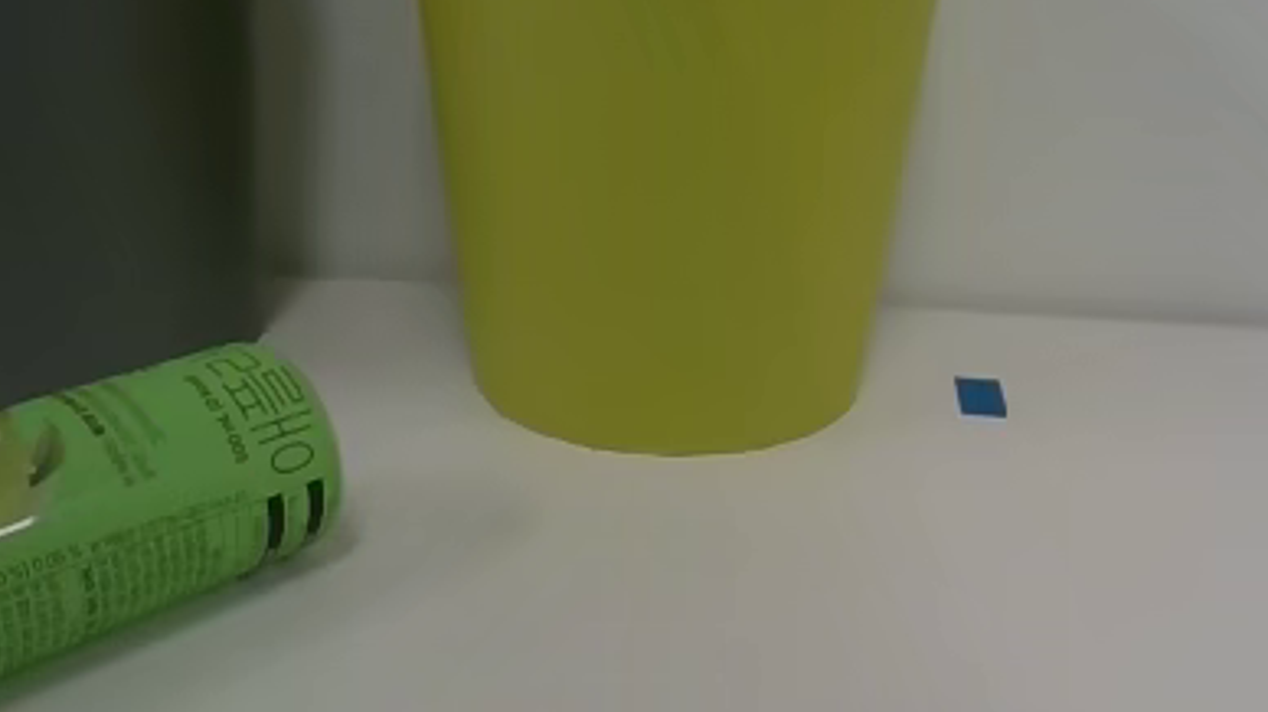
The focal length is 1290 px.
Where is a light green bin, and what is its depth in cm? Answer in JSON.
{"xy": [674, 66], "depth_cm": 38.9}
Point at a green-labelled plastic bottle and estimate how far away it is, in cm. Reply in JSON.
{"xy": [129, 511], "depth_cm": 31.9}
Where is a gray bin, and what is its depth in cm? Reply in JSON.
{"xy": [93, 34], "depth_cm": 41.4}
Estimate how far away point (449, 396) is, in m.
0.50
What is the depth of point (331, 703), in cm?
32.7
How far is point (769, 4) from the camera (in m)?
0.38
